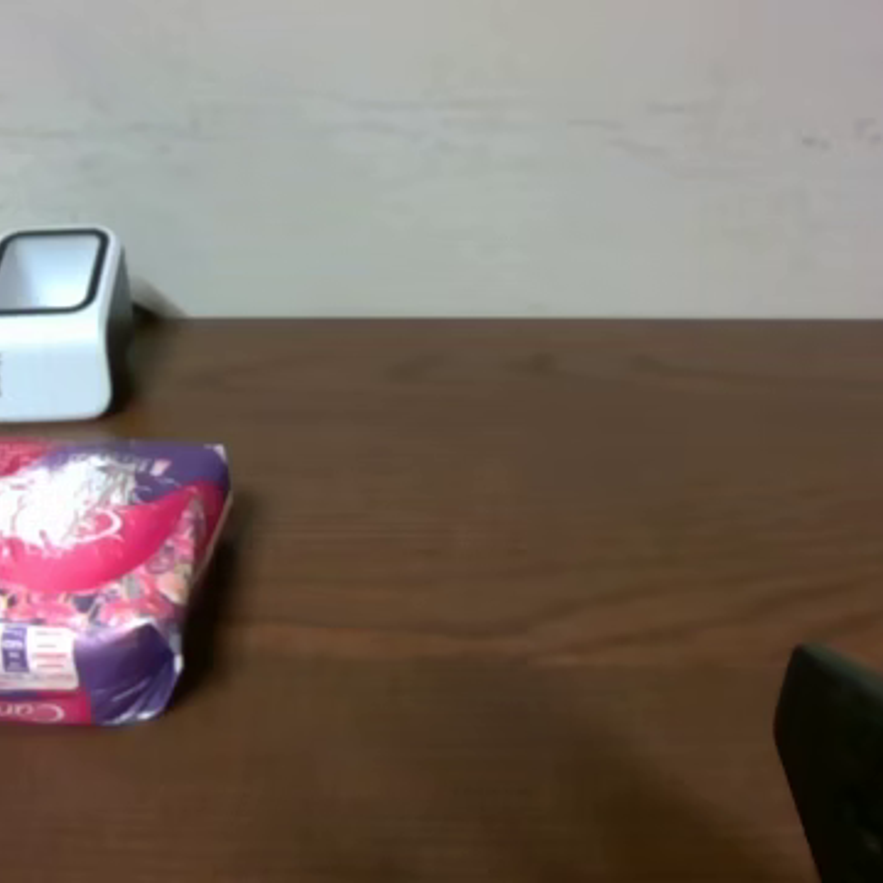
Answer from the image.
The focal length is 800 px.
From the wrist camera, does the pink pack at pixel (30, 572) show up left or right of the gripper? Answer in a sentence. The pink pack at pixel (30, 572) is positioned to the gripper's left.
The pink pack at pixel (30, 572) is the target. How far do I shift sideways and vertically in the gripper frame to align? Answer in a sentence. Aligning the claw with the pink pack at pixel (30, 572) in the gripper frame takes 118 mm left and 87 mm down.
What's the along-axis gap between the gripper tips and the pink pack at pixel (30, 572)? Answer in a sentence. Moving straight along its axis, the tool tip reaches the level of the pink pack at pixel (30, 572) after 161 mm.
